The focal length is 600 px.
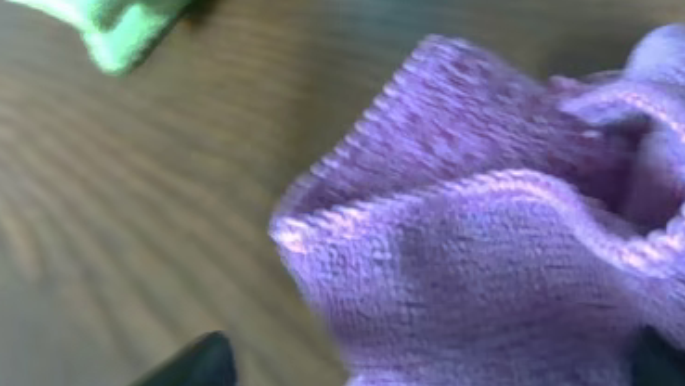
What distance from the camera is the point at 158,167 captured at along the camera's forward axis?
26.3 cm

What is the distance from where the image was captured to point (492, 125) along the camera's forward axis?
0.101 m

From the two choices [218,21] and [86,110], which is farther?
[86,110]

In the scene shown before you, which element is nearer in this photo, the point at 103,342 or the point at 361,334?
the point at 361,334

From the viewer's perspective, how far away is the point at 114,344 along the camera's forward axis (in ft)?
0.787

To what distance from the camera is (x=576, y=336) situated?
9.5 centimetres

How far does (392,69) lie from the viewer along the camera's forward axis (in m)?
0.199

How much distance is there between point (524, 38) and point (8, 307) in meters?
0.259

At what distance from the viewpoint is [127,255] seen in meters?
0.256

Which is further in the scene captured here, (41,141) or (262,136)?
(41,141)

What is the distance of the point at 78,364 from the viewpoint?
0.818 feet

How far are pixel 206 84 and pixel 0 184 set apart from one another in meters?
0.158

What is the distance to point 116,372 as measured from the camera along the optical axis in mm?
233

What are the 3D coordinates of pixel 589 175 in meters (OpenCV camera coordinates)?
(0.042, -0.003, 0.097)

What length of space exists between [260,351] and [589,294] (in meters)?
0.124

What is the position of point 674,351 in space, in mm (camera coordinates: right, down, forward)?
(47, 22, 80)

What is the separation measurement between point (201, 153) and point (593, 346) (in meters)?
0.186

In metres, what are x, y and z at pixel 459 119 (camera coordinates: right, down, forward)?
(0.021, -0.013, 0.103)

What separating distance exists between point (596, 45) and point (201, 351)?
12.5 cm

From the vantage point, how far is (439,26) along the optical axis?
0.192 meters

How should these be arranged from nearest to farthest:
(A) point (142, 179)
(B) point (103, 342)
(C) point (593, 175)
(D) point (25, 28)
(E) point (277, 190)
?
(C) point (593, 175), (E) point (277, 190), (B) point (103, 342), (A) point (142, 179), (D) point (25, 28)

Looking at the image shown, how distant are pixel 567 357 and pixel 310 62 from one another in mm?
157

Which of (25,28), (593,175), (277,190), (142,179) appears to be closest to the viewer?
(593,175)
